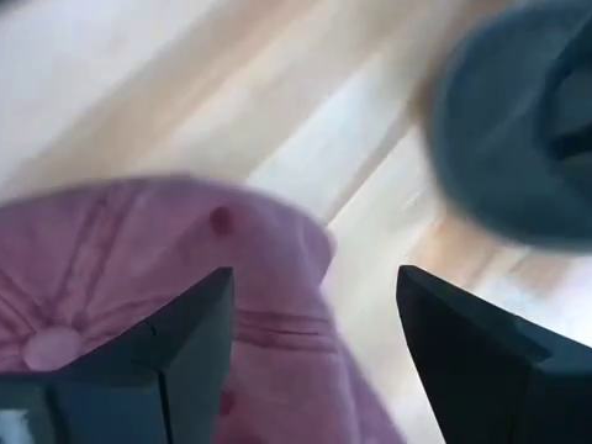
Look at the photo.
Operator: camera to the point at (386,151) longer than camera to the crown at (54,302)?
Robot: yes
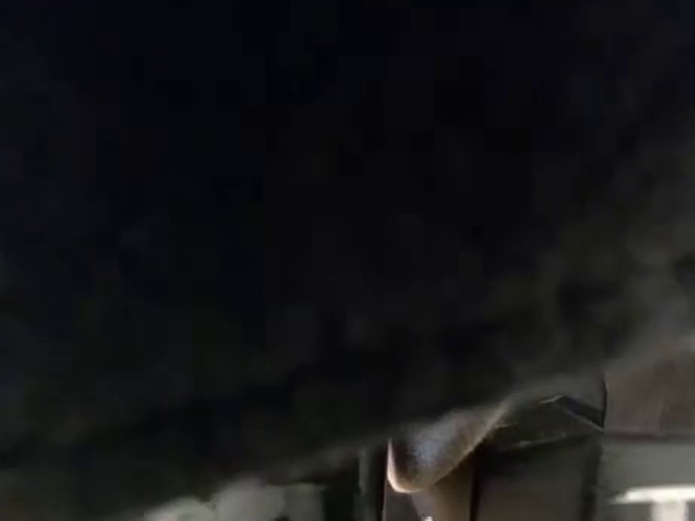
Operator: camera to the point at (211,483) longer than camera to the point at (495,459)?
Robot: no
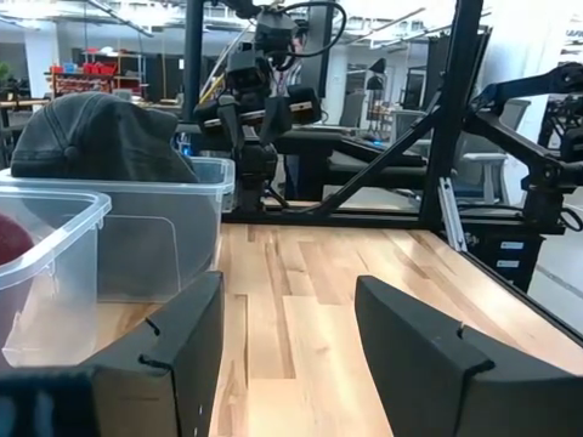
Operator: camera to the point at (256,92) longer than camera to the point at (400,401)?
Robot: yes
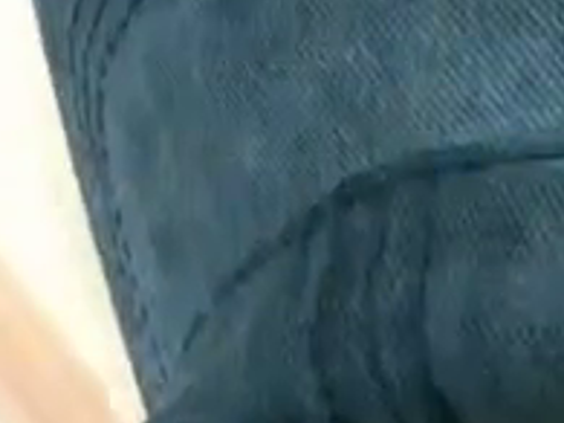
Operator: camera to the point at (59,305) longer than camera to the point at (267,383)?
Robot: yes
